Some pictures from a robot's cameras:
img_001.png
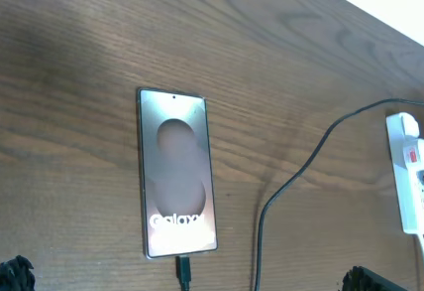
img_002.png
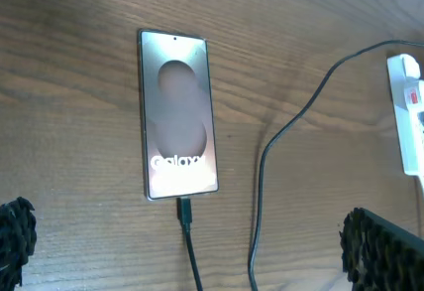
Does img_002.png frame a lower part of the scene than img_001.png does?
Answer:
yes
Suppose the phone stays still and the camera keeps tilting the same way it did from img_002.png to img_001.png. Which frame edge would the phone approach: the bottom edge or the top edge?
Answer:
the bottom edge
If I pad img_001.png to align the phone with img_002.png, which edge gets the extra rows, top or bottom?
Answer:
bottom
